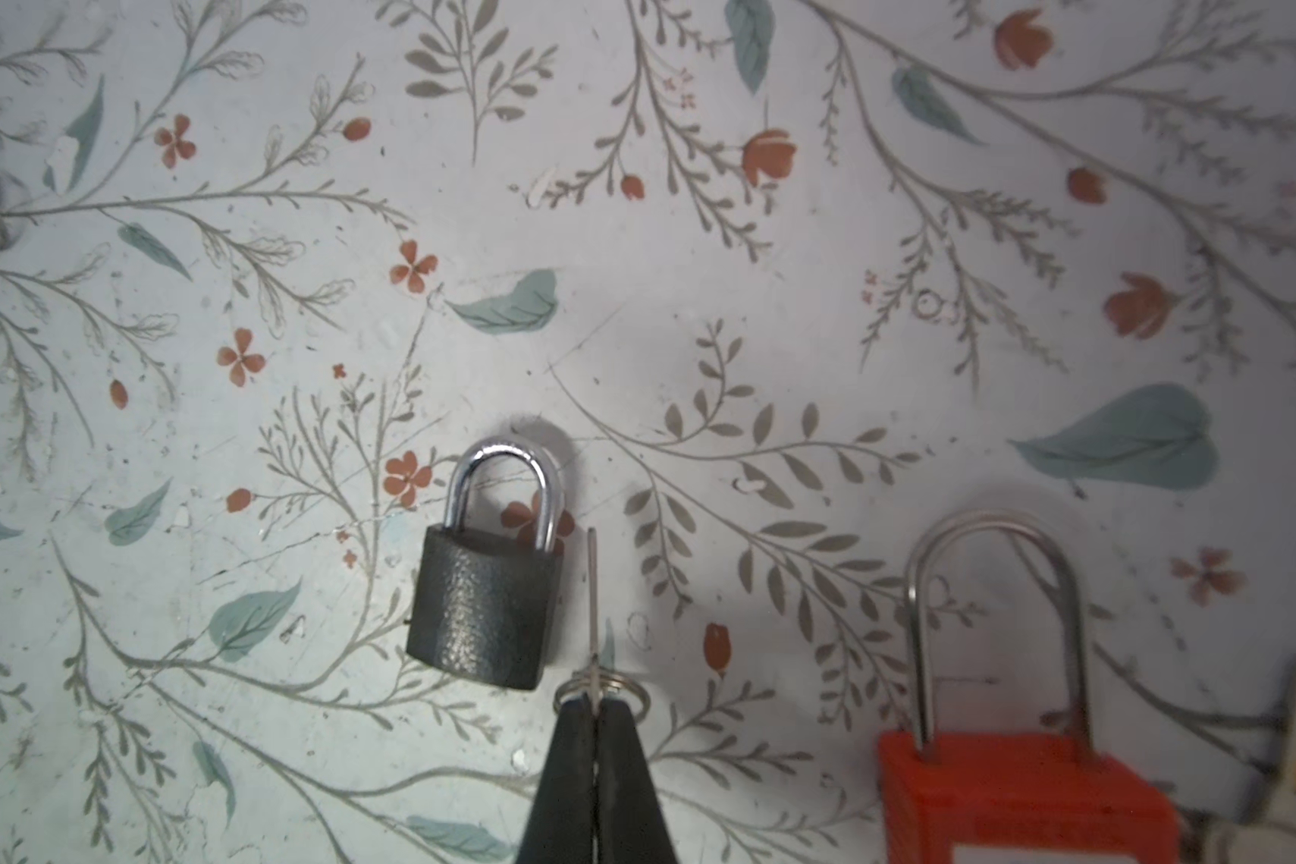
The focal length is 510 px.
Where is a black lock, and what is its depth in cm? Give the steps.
Pixel: (488, 583)
Edges: (424, 545), (560, 572)
Apparent size = sqrt((560 - 424)^2 + (572 - 545)^2) = 139 px
Physical size ≈ 3.1 cm
Depth = focal length * physical size / apparent size = 510 * 3.1 / 139 = 11.4 cm
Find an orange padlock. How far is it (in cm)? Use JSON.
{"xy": [1019, 818], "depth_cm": 8.5}
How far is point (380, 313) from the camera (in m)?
0.131
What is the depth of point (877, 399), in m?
0.108
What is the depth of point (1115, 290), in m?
0.101
